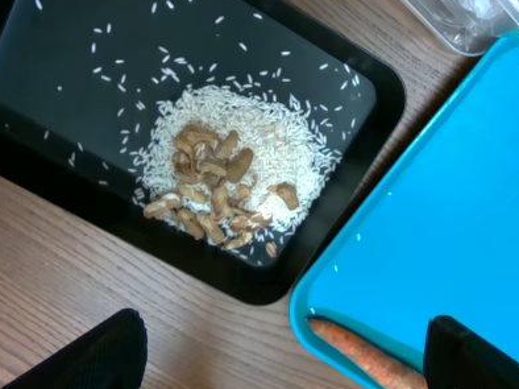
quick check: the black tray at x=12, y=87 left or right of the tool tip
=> Left.
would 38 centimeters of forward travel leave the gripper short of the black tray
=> No.
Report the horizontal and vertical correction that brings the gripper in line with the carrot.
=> Right by 8.4 centimeters, down by 21.4 centimeters.
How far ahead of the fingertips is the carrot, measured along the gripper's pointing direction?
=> 16.4 centimeters.
